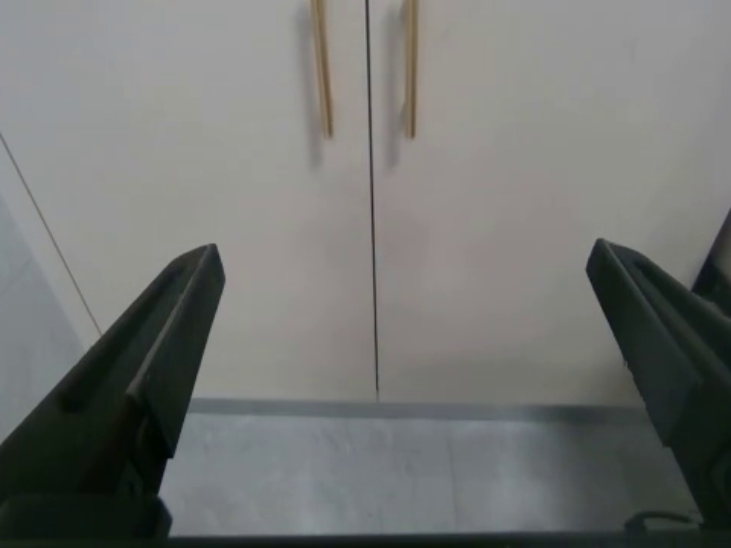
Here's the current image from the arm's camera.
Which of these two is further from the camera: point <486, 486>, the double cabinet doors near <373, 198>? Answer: Point <486, 486>, by depth.
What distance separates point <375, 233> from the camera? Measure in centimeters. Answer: 55.8 cm.
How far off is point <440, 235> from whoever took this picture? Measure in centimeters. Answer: Point <440, 235> sits about 55.6 cm away.
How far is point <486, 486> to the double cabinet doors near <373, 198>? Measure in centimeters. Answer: Looks like 50.0 cm.
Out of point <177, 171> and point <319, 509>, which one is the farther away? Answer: Point <319, 509> is deeper.
